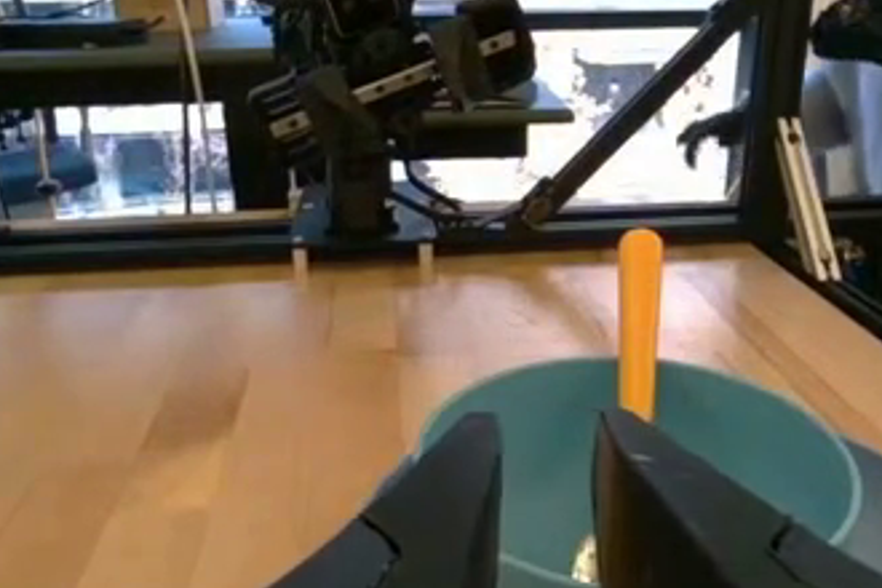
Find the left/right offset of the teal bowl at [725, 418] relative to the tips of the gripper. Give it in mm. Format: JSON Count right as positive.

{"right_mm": 94}

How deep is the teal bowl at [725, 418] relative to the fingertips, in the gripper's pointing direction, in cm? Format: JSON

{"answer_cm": 22.3}

